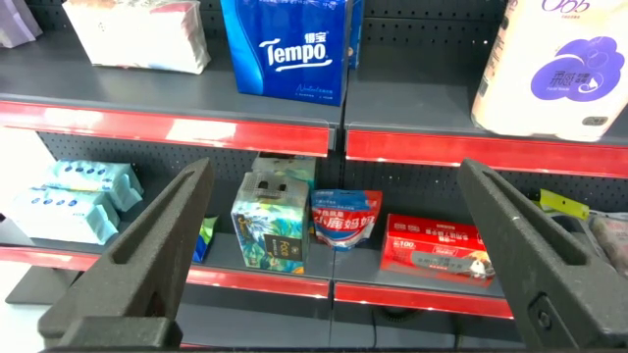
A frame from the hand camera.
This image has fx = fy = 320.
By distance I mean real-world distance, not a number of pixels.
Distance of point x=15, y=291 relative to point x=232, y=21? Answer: 1478 mm
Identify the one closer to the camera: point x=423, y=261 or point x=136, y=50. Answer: point x=136, y=50
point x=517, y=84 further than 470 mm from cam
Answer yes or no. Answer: no
